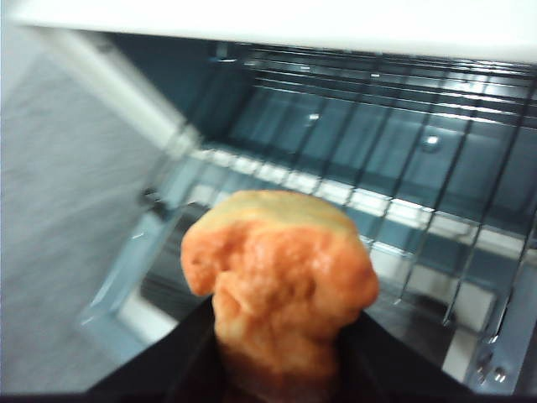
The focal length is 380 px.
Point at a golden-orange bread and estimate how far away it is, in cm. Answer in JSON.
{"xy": [281, 277], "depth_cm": 7.8}
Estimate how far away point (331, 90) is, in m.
0.33
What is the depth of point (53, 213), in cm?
45.4
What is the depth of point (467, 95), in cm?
27.8
